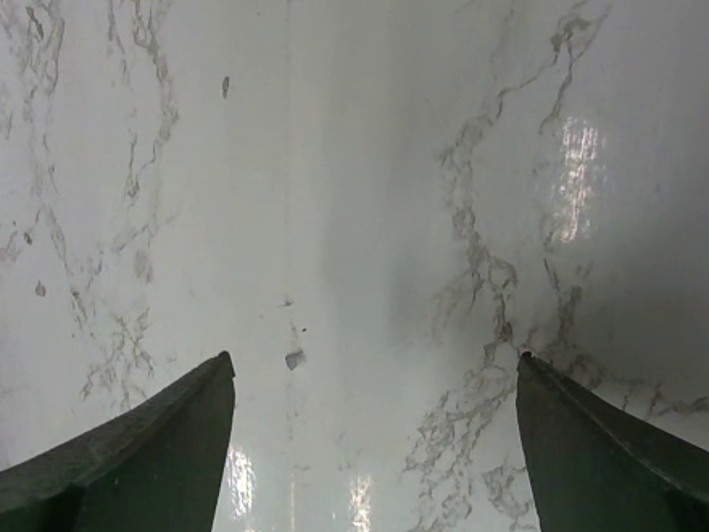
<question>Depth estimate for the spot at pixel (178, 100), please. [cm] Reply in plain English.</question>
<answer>21.8 centimeters or so.</answer>
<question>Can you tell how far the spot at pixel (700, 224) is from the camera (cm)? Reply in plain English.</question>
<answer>Its depth is about 12.2 centimeters.</answer>
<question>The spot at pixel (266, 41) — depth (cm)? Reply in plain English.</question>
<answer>18.7 centimeters from the camera.</answer>
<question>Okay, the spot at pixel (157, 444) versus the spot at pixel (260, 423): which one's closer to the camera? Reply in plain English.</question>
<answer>The spot at pixel (157, 444) is closest.</answer>
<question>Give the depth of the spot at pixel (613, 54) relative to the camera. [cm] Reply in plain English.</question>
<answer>About 12.7 centimeters.</answer>
